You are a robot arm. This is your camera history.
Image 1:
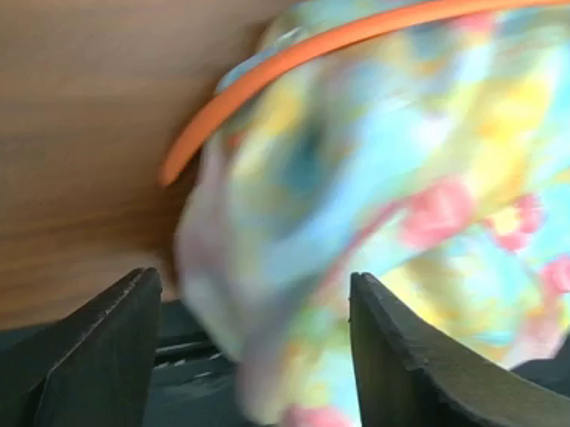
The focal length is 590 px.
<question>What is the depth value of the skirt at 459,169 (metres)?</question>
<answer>0.244</answer>
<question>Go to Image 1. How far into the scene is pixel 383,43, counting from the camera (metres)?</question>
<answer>0.231</answer>
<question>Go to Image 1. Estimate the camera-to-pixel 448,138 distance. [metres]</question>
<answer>0.240</answer>
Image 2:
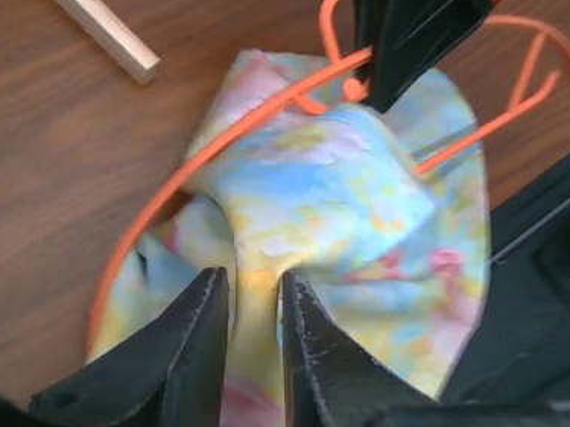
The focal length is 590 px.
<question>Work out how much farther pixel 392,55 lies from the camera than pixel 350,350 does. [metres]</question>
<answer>0.225</answer>
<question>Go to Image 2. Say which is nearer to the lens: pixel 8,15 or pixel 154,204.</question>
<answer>pixel 154,204</answer>
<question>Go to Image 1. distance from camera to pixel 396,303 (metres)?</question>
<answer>0.119</answer>
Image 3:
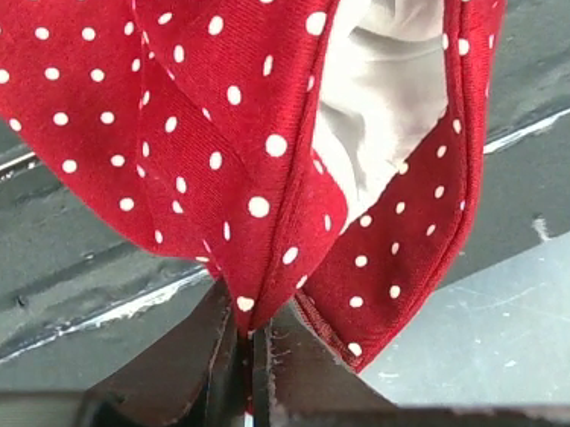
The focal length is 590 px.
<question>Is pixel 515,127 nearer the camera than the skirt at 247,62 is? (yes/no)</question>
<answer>No.</answer>
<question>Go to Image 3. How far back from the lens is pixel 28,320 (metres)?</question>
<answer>0.213</answer>
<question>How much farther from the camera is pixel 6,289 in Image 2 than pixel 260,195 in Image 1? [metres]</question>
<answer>0.087</answer>
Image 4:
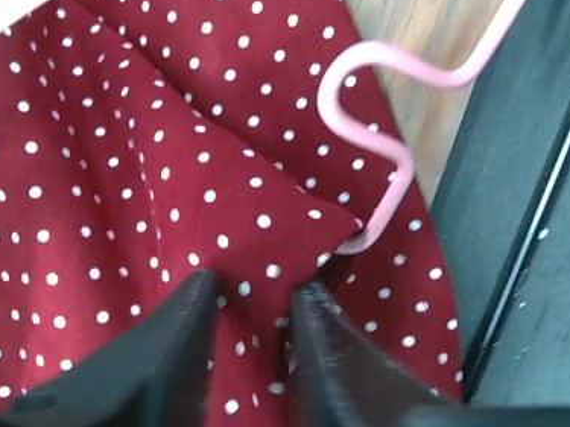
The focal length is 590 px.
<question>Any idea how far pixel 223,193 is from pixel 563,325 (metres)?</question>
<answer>0.112</answer>
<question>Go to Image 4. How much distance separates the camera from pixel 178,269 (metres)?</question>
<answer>0.156</answer>
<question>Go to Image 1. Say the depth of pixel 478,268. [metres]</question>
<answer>0.317</answer>
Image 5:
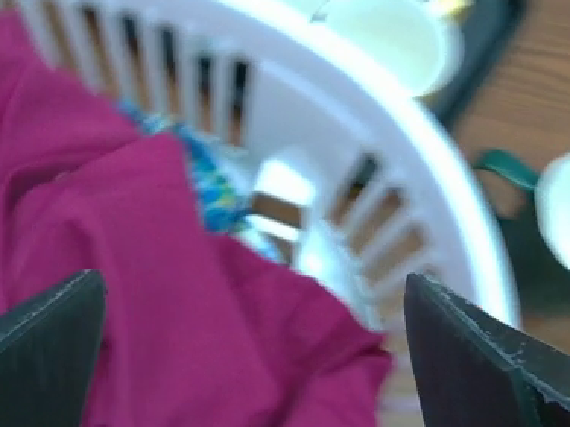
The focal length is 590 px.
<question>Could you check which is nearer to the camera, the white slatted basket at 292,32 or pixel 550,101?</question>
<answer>white slatted basket at 292,32</answer>
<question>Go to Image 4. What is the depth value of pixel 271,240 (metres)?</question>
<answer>0.143</answer>
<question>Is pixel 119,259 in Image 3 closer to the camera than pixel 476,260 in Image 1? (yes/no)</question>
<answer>Yes.</answer>
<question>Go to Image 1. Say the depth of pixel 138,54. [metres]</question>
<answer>0.249</answer>
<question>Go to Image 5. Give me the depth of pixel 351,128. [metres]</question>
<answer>0.296</answer>
